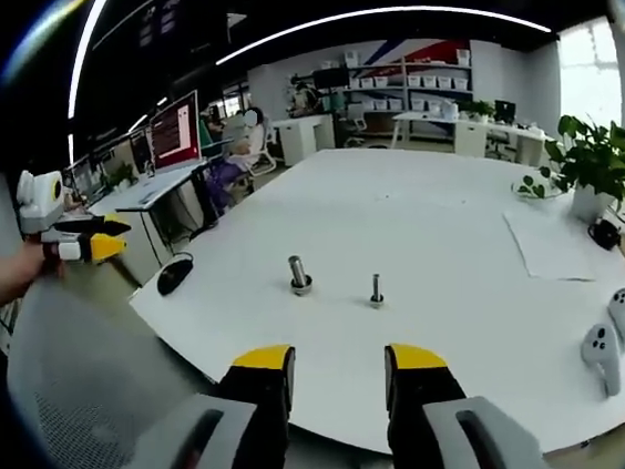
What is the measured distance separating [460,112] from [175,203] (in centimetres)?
386.8

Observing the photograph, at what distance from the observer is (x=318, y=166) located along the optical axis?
39.47 inches

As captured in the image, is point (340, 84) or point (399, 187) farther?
point (340, 84)

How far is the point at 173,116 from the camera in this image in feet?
2.16

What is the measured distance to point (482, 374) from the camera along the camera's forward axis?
194 mm

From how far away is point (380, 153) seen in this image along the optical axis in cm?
106.6

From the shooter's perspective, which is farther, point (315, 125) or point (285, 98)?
point (285, 98)

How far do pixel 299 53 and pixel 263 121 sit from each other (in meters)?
4.20

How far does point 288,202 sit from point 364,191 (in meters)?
0.23

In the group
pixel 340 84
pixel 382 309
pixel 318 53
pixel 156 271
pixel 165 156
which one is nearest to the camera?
pixel 382 309

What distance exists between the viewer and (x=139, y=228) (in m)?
1.63

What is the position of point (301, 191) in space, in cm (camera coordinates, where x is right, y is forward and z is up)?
(-3.6, 78.4, 14.6)

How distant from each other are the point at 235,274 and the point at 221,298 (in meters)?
0.07

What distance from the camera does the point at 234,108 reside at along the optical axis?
210.77 inches

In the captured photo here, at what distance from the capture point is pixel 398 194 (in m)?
0.64

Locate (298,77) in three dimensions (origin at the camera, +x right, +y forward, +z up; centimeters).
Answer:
(-40.6, 472.9, 380.0)

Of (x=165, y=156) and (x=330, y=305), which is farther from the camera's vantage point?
(x=165, y=156)

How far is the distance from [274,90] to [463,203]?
6.05 meters

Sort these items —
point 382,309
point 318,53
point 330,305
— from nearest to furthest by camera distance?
point 382,309 → point 330,305 → point 318,53

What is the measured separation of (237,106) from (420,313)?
21.405 feet

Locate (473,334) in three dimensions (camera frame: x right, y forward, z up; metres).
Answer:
(0.222, 0.247, -0.138)

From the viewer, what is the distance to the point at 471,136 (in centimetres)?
219.2

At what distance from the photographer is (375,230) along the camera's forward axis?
50.8 cm
